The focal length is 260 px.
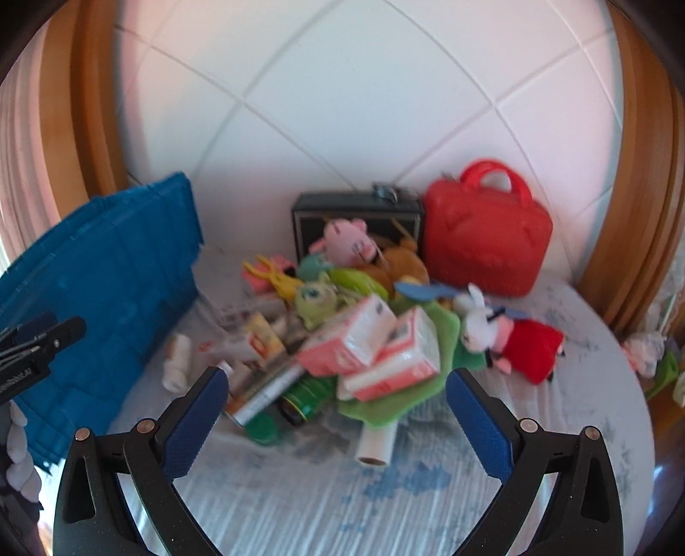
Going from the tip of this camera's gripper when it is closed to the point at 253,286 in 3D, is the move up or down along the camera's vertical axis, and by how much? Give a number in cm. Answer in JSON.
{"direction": "up", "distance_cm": 4.6}

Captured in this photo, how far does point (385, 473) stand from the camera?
0.288 m

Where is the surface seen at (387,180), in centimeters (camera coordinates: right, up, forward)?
(11.6, 26.2, 57.7)

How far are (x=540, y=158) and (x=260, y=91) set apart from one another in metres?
0.698

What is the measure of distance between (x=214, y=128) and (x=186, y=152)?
11.9 cm

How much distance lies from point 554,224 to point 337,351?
2.354 feet

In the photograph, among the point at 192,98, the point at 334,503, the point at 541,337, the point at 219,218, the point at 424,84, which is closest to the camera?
the point at 334,503

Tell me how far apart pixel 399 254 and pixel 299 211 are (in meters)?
0.219

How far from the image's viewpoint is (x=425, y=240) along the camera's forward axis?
1.698ft

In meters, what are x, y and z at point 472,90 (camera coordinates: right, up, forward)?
(0.294, 0.443, 0.398)

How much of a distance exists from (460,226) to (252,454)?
53.0 centimetres

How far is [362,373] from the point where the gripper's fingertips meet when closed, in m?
0.181

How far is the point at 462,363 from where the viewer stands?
326mm

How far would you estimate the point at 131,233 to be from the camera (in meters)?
0.319

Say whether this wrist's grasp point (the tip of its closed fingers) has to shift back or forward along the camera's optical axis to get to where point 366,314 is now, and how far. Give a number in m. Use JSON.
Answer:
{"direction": "forward", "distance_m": 0.176}

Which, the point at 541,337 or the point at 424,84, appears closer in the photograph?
the point at 541,337

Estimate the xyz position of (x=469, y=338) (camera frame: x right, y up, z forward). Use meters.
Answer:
(0.170, -0.061, 0.309)

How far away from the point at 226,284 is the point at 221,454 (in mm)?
420

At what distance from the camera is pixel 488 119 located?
433 millimetres

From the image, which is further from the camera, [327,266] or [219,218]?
[219,218]

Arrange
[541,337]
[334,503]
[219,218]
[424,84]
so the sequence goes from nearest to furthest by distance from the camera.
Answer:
[334,503], [541,337], [424,84], [219,218]

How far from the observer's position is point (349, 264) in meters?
0.486

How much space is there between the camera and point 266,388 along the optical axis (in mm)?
327

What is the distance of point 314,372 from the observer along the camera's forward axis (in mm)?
350

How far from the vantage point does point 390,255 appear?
494 millimetres

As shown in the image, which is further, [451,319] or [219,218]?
[219,218]

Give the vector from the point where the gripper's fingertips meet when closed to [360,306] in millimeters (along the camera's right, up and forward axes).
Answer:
(25, 19, 181)
